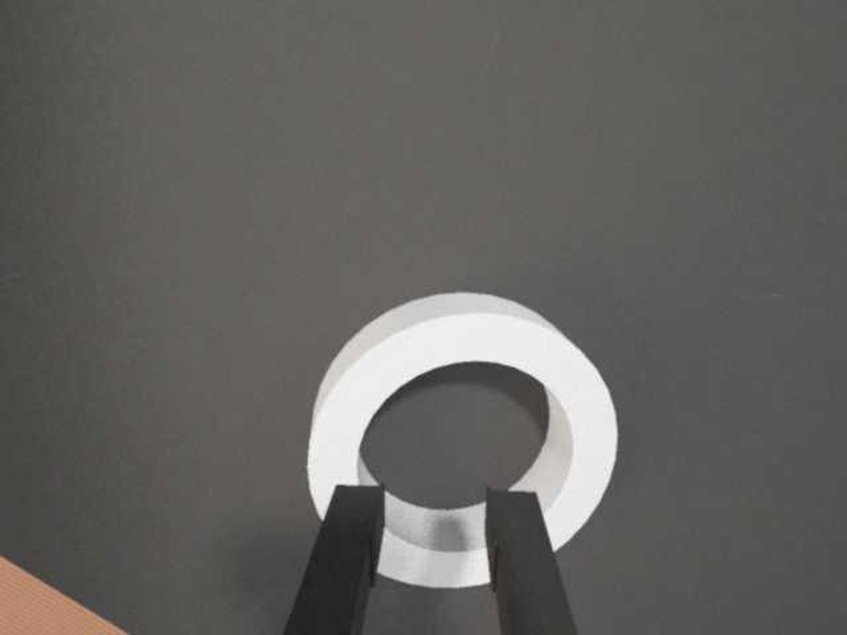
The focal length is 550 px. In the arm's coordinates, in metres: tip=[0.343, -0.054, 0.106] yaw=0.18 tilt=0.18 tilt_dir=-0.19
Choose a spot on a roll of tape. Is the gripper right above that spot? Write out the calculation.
Roll of tape: pixel (442, 340)
Going straight down, the gripper lands at: (407, 388)
Offset right in the image ≈ 0.009 m
Offset up in the image ≈ 0.028 m
Image right, in the arm's axes = (cos(yaw), sin(yaw)) = (cos(0.18), sin(0.18)) = (0.984, 0.179)
Image up, in the arm's axes = (-sin(yaw), cos(yaw)) = (-0.179, 0.984)
Move = offset right × image right + offset up × image up = 0.009 × (0.984, 0.179) + 0.028 × (-0.179, 0.984) = (0.004, 0.029) m
New position = tip + move = (0.343, -0.054) + (0.004, 0.029) = (0.347, -0.025) m
Length of the move = √(0.004² + 0.029²) = 0.029 m
Lined up (within 0.02 m)? 0.029 ≥ 0.02, so no
